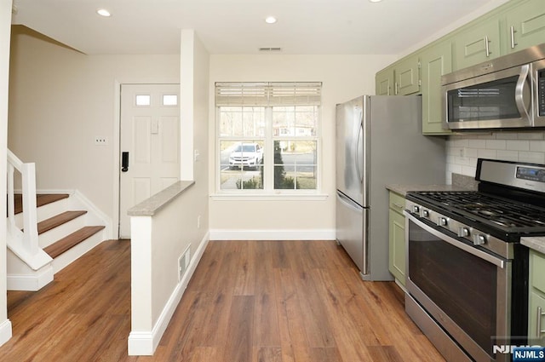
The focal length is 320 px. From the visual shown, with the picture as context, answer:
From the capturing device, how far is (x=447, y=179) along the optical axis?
3.02 meters

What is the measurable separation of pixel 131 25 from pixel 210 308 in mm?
2744

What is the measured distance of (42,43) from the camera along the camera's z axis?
4.05m

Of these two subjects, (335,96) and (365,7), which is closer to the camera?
(365,7)

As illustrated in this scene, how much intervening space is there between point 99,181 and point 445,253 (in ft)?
13.2

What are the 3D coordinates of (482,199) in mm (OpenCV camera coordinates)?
(1448, 129, 2186)

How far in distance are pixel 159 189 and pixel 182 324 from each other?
7.60 ft

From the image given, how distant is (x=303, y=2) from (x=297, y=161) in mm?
2089

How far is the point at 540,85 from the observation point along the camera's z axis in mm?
1633

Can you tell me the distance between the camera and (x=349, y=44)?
3.70 metres

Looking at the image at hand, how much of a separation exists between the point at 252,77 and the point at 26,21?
2.36 metres

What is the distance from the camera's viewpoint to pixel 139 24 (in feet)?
10.1

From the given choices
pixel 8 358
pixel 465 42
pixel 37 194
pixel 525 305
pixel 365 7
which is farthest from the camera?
pixel 37 194

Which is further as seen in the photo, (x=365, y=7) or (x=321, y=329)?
(x=365, y=7)

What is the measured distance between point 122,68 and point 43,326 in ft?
10.3

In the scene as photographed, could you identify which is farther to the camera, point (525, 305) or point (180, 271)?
point (180, 271)

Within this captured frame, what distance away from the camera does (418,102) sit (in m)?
2.92

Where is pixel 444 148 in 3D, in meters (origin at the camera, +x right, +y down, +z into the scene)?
(1.62, -0.30, 2.99)

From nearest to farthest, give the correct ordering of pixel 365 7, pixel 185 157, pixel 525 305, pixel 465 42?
pixel 525 305 < pixel 465 42 < pixel 365 7 < pixel 185 157

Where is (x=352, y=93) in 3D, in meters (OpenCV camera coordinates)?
(1.05, -1.15, 4.16)

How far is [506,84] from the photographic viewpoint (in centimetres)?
186

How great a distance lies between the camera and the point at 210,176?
424 centimetres

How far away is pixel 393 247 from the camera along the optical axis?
2818 mm
